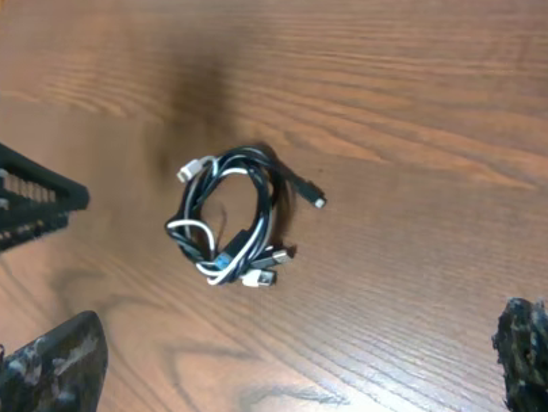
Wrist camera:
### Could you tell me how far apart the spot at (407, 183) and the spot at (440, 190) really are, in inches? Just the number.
1.0

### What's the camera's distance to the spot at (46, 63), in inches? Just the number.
26.9

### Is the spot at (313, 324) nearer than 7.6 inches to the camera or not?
No.

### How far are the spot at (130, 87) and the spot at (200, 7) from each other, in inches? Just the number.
5.2

